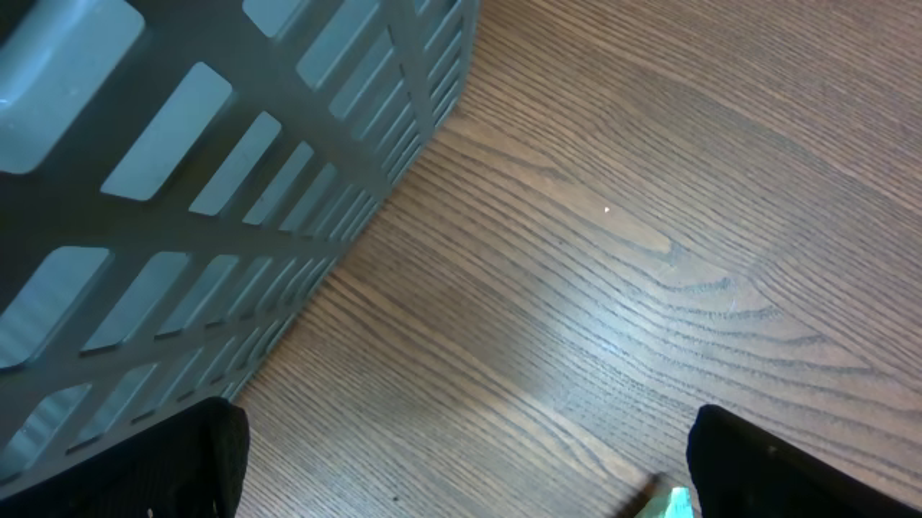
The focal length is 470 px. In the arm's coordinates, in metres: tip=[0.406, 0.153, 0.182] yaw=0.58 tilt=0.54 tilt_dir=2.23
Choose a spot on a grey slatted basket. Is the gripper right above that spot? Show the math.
Grey slatted basket: pixel (172, 171)
Where the gripper would land: (475, 342)
Error right in the picture ≈ -0.061 m
Error up in the picture ≈ 0.052 m
Picture right, in the arm's axes = (cos(yaw), sin(yaw)) = (cos(0.58), sin(0.58)) = (0.836, 0.548)
Picture up, in the arm's axes = (-sin(yaw), cos(yaw)) = (-0.548, 0.836)
Move = error right * picture right + error up * picture up = -0.061 * (0.836, 0.548) + 0.052 * (-0.548, 0.836) = (-0.079, 0.010) m
New position = tip + move = (0.406, 0.153) + (-0.079, 0.010) = (0.327, 0.163) m
Length of the move = sqrt((-0.079)^2 + 0.010^2) = 0.080 m
Lined up (within 0.02 m)? 0.080 >= 0.02, so no
